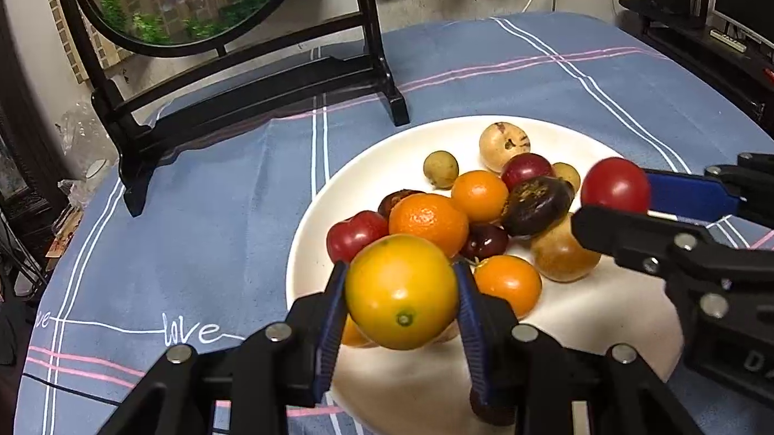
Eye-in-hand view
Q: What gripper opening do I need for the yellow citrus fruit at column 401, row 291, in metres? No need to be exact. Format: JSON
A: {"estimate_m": 0.03}
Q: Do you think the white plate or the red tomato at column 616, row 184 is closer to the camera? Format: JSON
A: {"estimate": "red tomato"}
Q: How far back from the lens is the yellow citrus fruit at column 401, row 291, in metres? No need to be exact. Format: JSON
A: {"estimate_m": 0.09}
